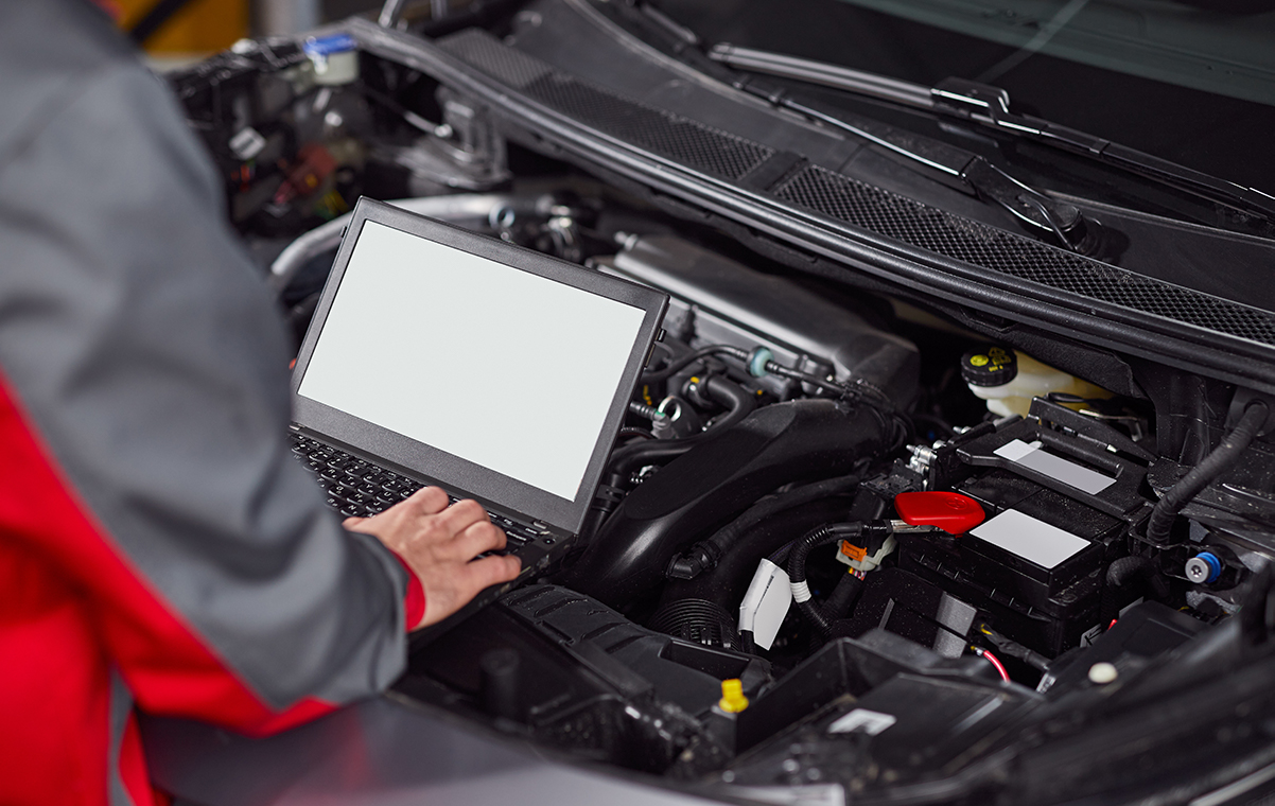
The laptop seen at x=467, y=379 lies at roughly 1478 millimetres from the camera.
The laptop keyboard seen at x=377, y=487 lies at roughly 1464 millimetres from the camera.
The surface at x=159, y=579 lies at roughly 1076 millimetres from the camera.
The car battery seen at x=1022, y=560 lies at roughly 1442 millimetres from the camera.
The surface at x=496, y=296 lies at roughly 1475 millimetres from the camera.
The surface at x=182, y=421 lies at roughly 1059 millimetres from the camera.
